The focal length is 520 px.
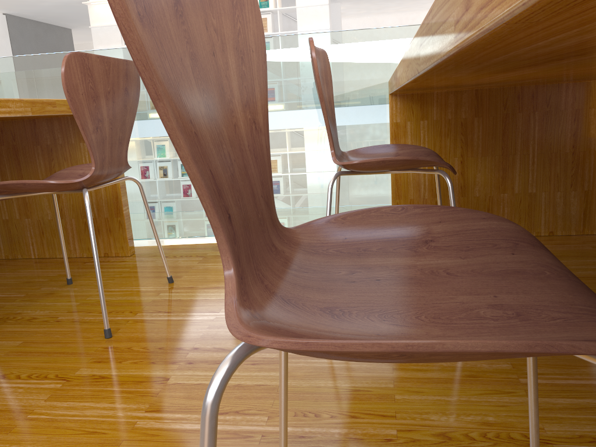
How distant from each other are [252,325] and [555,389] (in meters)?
0.81

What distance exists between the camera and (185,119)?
0.34m

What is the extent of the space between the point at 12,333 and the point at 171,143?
96cm

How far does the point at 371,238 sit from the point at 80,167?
1275 mm

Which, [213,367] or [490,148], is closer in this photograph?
[213,367]

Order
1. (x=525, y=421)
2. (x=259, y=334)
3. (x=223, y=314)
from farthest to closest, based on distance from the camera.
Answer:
(x=223, y=314) > (x=525, y=421) > (x=259, y=334)

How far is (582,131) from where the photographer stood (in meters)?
1.84

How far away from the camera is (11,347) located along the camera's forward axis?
1.28m

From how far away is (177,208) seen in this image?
212 cm

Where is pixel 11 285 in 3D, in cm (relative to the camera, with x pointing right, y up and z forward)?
(-99, -21, 177)

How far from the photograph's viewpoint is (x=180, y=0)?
39cm

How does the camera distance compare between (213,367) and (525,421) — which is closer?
(525,421)

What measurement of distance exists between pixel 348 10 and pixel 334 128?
969 cm

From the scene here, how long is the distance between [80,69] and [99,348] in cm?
66

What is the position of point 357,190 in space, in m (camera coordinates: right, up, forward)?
(0.24, 0.13, 2.05)

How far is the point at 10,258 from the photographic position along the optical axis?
6.97ft

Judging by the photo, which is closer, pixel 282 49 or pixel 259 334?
pixel 259 334

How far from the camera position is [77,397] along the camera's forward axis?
103 centimetres

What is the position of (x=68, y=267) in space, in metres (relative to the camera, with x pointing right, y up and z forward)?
(-0.77, -0.15, 1.72)

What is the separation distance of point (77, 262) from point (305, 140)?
1.01 metres

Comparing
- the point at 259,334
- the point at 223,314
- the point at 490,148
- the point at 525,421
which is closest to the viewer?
the point at 259,334

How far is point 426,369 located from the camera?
104 centimetres

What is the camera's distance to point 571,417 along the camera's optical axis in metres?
0.86
